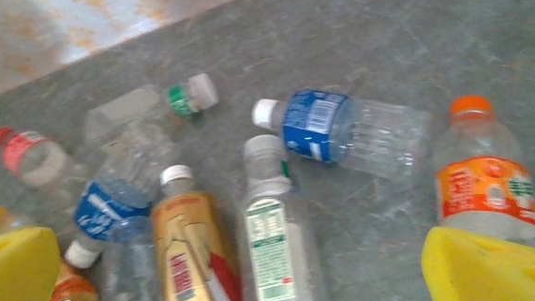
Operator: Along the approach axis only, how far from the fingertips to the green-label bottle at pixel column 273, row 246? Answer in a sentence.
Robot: The axial distance from the jaws to the green-label bottle at pixel column 273, row 246 is 133 mm.
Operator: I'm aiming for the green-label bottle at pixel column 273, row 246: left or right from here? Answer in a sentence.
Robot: To reach the green-label bottle at pixel column 273, row 246, the hand has to go right.
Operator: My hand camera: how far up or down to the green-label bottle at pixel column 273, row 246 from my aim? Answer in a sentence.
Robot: In the wrist camera image, the vertical offset of the green-label bottle at pixel column 273, row 246 from the gripper's pointing line is 143 mm down.
